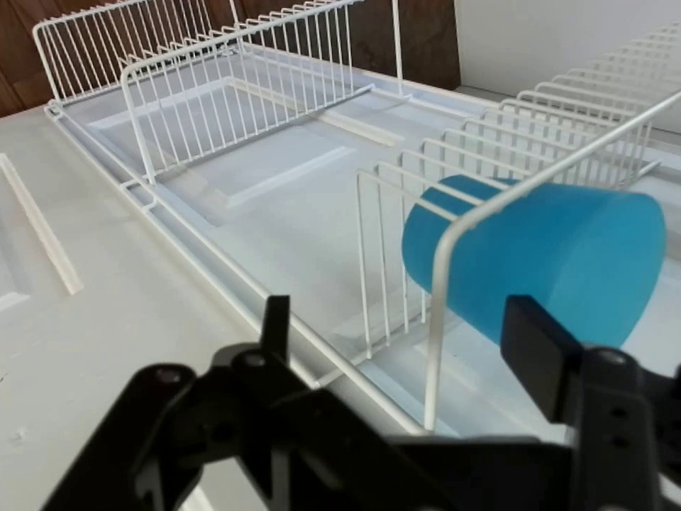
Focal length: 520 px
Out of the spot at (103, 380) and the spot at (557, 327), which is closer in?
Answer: The spot at (557, 327)
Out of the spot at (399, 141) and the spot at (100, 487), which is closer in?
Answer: The spot at (100, 487)
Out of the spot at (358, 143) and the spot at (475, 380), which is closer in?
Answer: The spot at (475, 380)
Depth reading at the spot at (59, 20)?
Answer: About 71.4 cm
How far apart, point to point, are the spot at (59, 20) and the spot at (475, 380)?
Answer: About 75.5 cm
